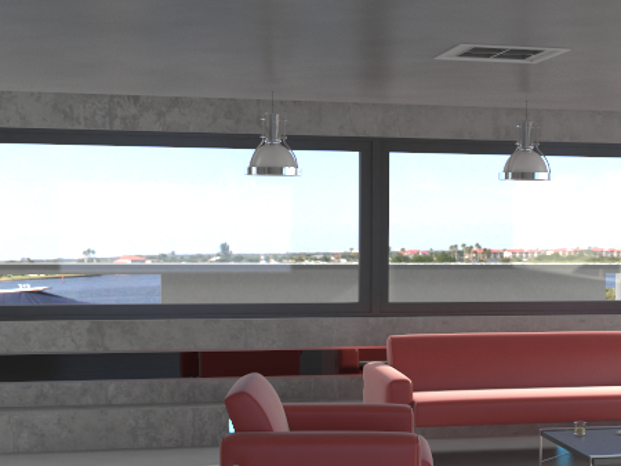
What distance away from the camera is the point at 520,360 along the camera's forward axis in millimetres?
9454

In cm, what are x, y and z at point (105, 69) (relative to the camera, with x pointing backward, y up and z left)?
(-736, 94, 117)

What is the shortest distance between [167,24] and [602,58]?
7.43ft

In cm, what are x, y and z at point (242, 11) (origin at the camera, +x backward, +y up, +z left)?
(-516, 90, 27)

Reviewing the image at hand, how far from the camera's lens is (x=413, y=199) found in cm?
1034

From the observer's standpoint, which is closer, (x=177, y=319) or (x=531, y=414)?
(x=531, y=414)

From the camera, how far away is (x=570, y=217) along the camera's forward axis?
10.5m

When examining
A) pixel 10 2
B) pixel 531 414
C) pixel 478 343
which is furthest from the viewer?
pixel 478 343

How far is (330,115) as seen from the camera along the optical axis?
33.1 ft

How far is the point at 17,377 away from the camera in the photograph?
32.2 feet

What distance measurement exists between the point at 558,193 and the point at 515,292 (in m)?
0.94

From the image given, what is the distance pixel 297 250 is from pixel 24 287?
7.11ft

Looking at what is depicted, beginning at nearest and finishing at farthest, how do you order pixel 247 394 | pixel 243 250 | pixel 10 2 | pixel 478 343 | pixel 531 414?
pixel 10 2
pixel 247 394
pixel 531 414
pixel 478 343
pixel 243 250

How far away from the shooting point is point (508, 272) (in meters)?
10.5

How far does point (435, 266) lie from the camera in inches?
409

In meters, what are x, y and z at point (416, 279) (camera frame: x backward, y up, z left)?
(-10.36, -0.39, -0.89)

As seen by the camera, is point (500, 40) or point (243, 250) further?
point (243, 250)

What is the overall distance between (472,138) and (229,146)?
2.01 m

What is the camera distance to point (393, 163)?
10.3m

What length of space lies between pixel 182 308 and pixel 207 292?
24cm

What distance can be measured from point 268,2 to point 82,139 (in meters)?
5.28

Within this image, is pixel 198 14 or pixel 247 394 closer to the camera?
pixel 198 14

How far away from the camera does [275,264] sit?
33.5ft
